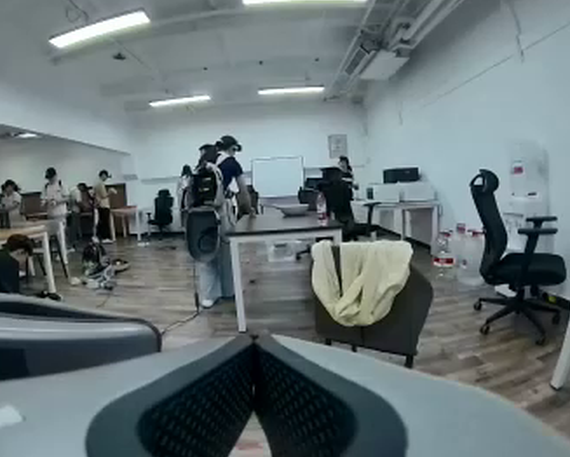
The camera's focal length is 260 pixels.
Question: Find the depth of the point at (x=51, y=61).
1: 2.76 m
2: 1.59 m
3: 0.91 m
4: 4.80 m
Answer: 1

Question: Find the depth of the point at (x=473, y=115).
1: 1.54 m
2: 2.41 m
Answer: 2

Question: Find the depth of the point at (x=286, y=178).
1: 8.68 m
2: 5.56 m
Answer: 2

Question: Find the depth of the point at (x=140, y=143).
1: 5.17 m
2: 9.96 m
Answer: 1

